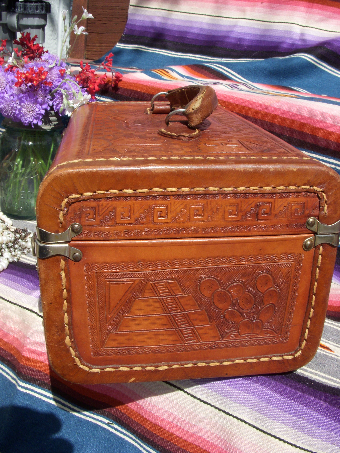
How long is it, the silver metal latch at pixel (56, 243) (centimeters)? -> About 4.0 centimeters.
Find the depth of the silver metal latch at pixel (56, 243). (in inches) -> About 16.6 inches.
